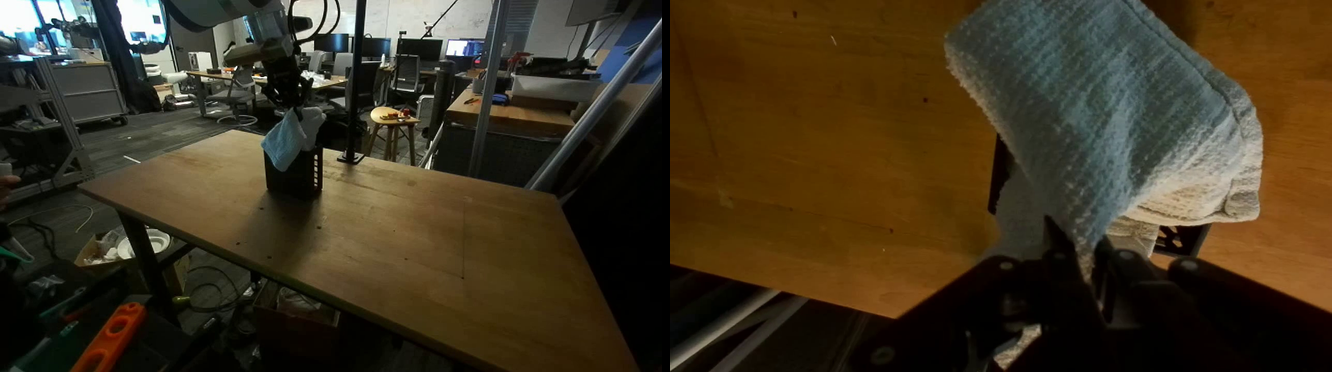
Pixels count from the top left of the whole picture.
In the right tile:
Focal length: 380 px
Let me know the depth of the pale blue cloth at pixel (1099, 113).
Options: 0.04 metres | 0.09 metres | 0.06 metres | 0.14 metres
0.14 metres
Where along the depth axis is the spot at pixel (1219, 36), counting from the camera?
Options: 0.29 metres | 0.17 metres
0.29 metres
Tell me the distance from the camera to the spot at pixel (1086, 82).
Options: 0.26 metres | 0.14 metres | 0.49 metres | 0.08 metres
0.14 metres
